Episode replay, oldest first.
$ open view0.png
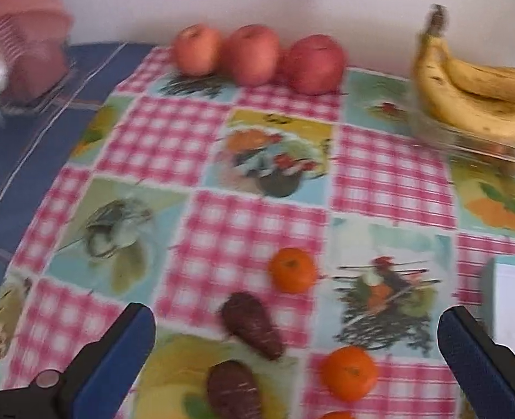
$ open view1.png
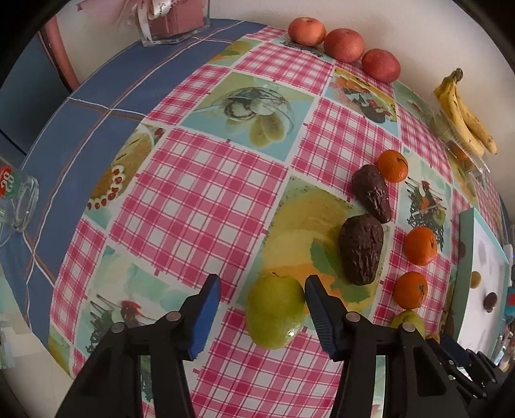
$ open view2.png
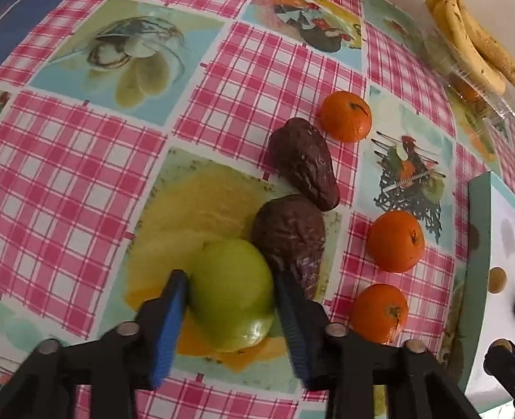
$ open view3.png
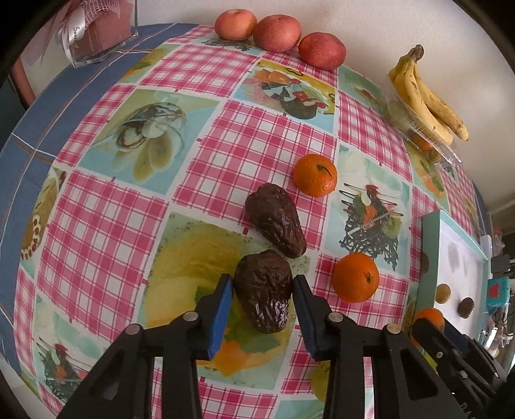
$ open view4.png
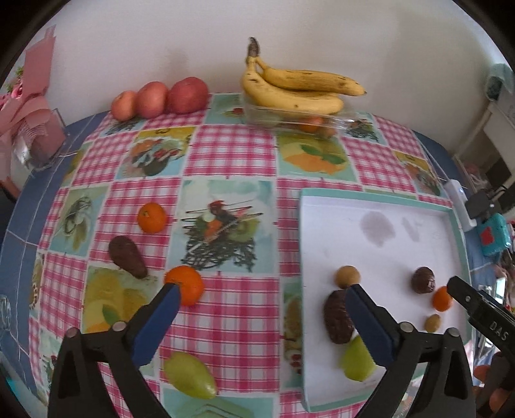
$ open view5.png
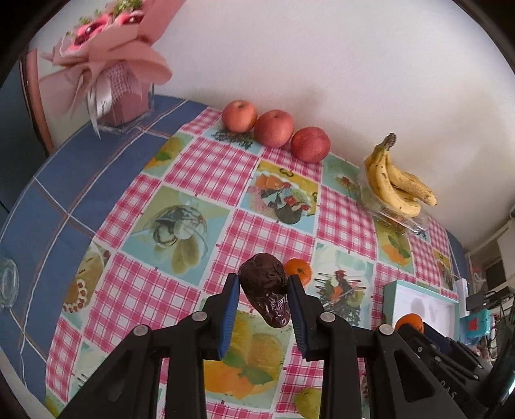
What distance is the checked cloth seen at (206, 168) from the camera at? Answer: 301 millimetres
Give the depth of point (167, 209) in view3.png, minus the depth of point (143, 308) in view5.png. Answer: -46 millimetres
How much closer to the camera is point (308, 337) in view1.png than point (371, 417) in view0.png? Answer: 69 millimetres
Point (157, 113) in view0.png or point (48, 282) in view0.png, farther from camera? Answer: point (157, 113) in view0.png
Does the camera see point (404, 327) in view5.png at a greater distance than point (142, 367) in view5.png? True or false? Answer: true
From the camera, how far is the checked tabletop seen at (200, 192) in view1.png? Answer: 157 millimetres
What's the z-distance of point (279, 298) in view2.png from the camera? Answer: 111 millimetres
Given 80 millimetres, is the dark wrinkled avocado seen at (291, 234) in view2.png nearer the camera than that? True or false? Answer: false
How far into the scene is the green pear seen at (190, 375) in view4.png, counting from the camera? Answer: 124 millimetres
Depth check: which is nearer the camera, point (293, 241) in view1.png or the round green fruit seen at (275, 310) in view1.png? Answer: the round green fruit seen at (275, 310) in view1.png
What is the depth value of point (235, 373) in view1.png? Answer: 122 millimetres
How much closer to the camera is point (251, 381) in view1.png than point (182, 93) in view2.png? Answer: 41 millimetres
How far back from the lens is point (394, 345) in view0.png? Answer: 235 millimetres
